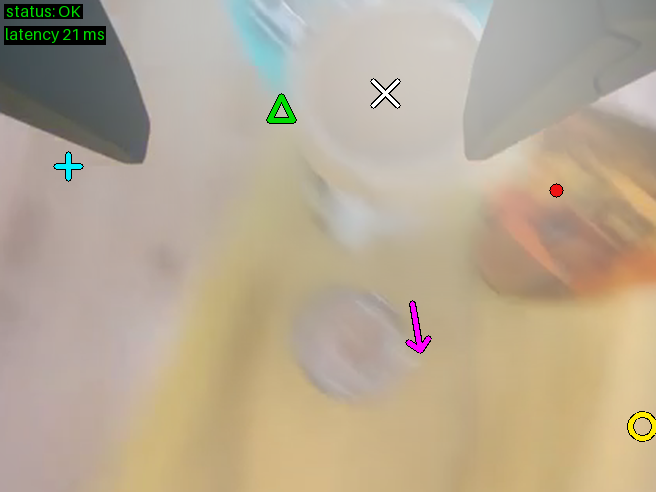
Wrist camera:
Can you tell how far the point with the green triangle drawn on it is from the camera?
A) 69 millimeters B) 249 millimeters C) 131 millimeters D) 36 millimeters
B)
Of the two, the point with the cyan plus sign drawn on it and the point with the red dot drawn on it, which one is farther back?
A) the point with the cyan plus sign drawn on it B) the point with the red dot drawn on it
A)
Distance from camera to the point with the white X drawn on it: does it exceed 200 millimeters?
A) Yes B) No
B)
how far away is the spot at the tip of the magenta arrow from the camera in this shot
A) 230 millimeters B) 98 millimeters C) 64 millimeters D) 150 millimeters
A)
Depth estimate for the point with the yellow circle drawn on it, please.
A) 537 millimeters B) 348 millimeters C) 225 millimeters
C)
